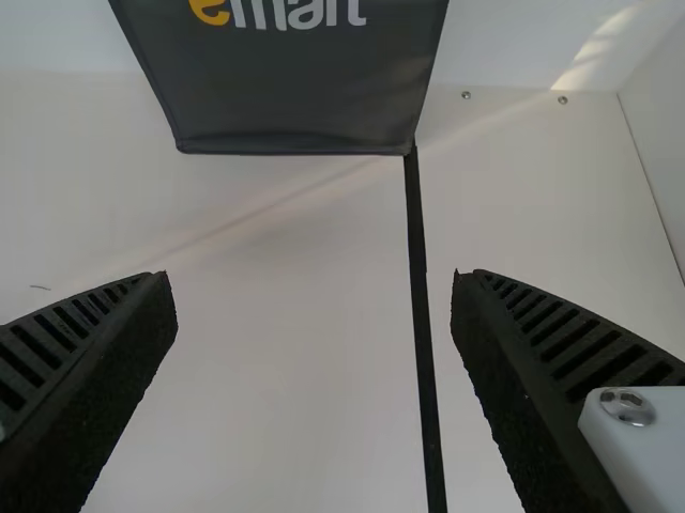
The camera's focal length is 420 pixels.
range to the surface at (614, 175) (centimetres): 54.1
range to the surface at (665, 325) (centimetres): 45.8
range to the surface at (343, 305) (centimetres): 44.9
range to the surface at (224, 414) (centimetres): 39.7
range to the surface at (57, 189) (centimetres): 49.3
